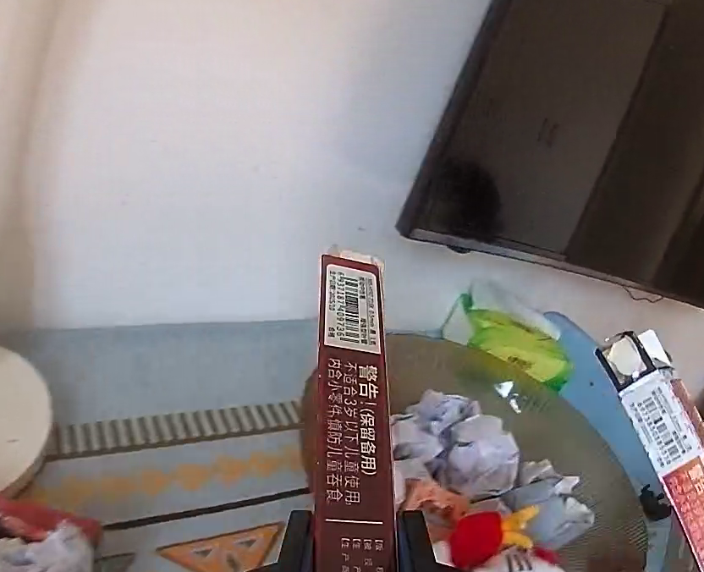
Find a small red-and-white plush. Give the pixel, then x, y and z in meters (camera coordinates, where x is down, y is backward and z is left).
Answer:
(494, 547), at (0.144, -0.258, -0.082)

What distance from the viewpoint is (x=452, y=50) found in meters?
0.425

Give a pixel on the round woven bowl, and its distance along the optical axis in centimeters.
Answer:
(604, 487), 36.0 centimeters

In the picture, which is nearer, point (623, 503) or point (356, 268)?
point (356, 268)

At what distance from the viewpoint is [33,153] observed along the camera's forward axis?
0.307 metres

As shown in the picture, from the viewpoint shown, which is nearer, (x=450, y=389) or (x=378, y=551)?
(x=378, y=551)

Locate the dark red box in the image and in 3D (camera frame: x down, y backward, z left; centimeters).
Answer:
(354, 504), at (4.7, -10.5, -0.1)

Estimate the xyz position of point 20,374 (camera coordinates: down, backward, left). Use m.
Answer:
(0.051, -0.311, 0.234)

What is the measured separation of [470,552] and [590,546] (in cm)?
13.7

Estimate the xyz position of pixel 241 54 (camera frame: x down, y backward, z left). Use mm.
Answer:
(-172, -349, 78)

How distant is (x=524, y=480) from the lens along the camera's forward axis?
35.4 cm

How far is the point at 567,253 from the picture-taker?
0.484m

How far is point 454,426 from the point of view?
0.364m

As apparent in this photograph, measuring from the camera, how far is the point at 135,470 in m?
0.301

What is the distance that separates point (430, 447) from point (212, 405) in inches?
6.55

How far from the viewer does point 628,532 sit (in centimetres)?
31.3

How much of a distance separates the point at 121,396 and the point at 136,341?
0.218ft

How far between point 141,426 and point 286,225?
0.684 ft

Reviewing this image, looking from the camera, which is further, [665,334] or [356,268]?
[665,334]

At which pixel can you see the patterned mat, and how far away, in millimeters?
[206,479], 317 millimeters

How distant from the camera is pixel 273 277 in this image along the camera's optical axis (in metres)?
0.473
